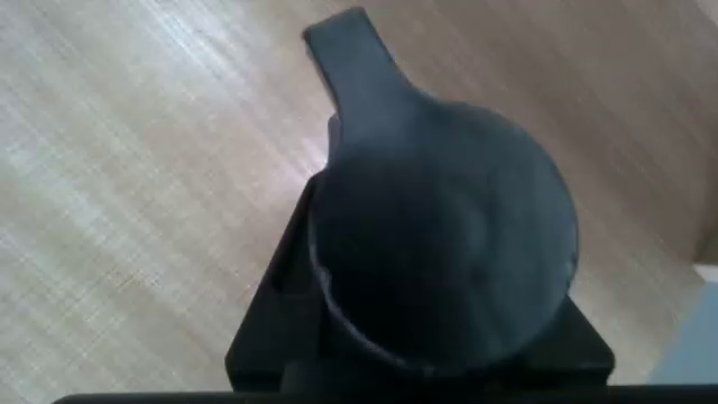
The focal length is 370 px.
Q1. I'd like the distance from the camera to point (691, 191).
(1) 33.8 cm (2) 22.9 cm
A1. (2) 22.9 cm

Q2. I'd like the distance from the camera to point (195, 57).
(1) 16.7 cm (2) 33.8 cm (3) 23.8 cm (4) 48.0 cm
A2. (1) 16.7 cm

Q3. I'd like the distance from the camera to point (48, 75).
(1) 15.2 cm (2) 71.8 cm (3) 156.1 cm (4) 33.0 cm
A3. (1) 15.2 cm

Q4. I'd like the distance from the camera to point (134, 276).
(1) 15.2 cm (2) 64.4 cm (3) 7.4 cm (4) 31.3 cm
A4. (1) 15.2 cm

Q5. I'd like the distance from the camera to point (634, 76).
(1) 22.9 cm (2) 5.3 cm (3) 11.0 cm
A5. (1) 22.9 cm

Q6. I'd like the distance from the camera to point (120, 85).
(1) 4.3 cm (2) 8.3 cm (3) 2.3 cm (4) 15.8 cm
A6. (4) 15.8 cm

